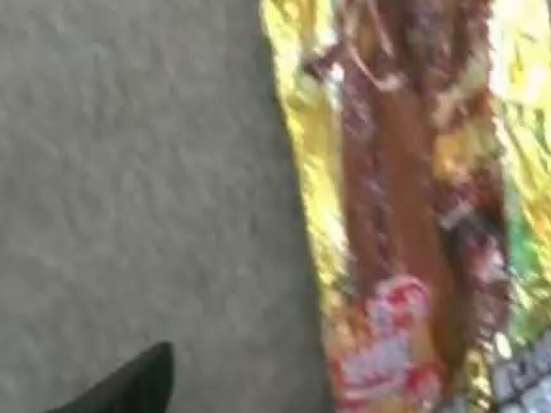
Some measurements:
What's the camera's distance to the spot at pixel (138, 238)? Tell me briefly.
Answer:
It's roughly 146 mm from the lens.
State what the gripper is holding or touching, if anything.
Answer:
It's not clear that the gripper is holding or touching anything.
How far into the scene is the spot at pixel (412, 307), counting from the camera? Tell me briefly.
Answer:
It's about 132 mm away.
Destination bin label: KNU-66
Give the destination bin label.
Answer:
The destination bin label is KNU-66.
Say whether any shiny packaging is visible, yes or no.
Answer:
Yes, there is.
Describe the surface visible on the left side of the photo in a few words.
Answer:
A plain grey-brown surface.
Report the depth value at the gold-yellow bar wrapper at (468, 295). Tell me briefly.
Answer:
131 mm from the camera.
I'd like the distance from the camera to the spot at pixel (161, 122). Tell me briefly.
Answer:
Estimated at 153 mm.
